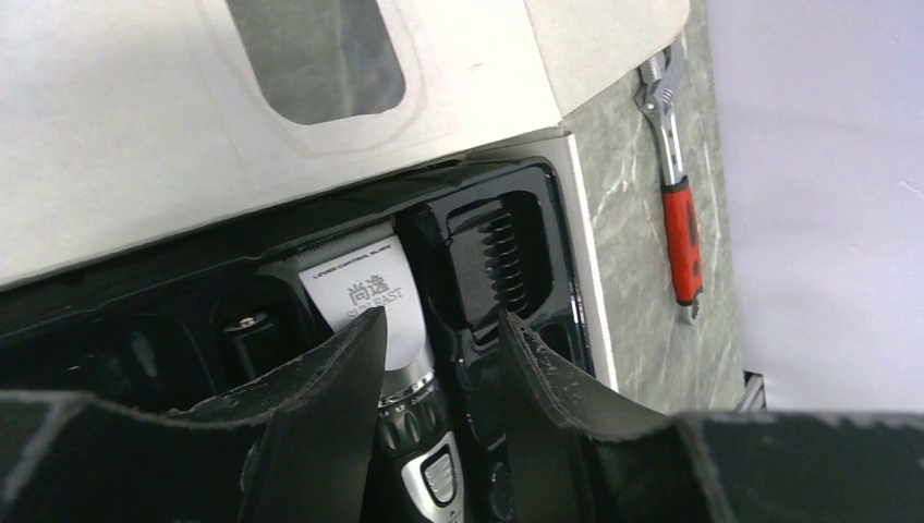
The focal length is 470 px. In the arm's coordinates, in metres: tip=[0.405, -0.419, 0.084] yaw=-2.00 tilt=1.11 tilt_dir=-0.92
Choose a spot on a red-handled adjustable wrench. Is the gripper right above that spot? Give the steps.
Red-handled adjustable wrench: at (665, 68)
Going straight down, the gripper lands at: (404, 315)
Gap right in the picture ≈ 0.248 m
Gap up in the picture ≈ 0.170 m
Picture right, in the arm's axes = (cos(yaw), sin(yaw)) = (cos(-2.00), sin(-2.00)) = (-0.416, -0.909)
Picture up, in the arm's axes = (-sin(yaw), cos(yaw)) = (0.909, -0.416)
Move = gap right · picture right + gap up · picture up = 0.248 · (-0.416, -0.909) + 0.170 · (0.909, -0.416) = (0.051, -0.296) m
Target = tip + move = (0.405, -0.419) + (0.051, -0.296) = (0.456, -0.715) m
Distance to move = √(0.051² + (-0.296)²) = 0.300 m
Lined up (within 0.02 m)? 0.300 ≥ 0.02, so no
